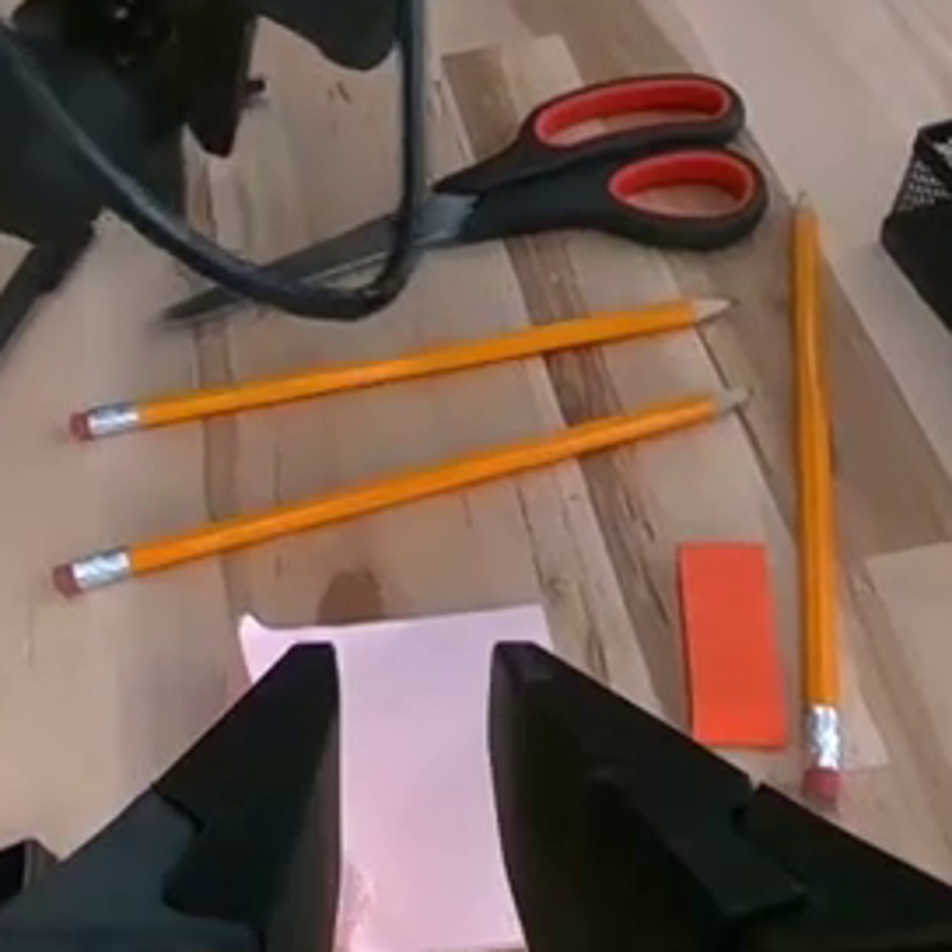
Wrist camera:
Q1. Which is farther away in this picture, the orange eraser or the yellow-orange pencil located at (593, 435)?
A1. yellow-orange pencil

Q2. Can I get the width of the orange eraser (cm)? A rough figure will do. Leave out the unit.
A2. 2

Q3. Estimate the true distance between the red-handled scissors located at (554, 183) and the orange eraser located at (740, 715). [cm] A rough figure will do. Leave out the unit.
A3. 18

